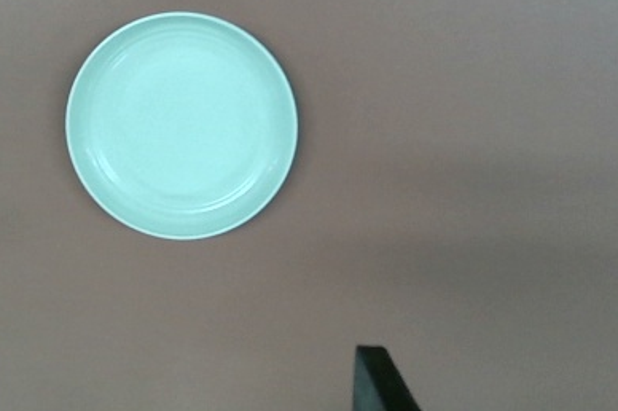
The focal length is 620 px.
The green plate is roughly twenty centimetres across.
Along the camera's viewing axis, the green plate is fifty-five centimetres out.
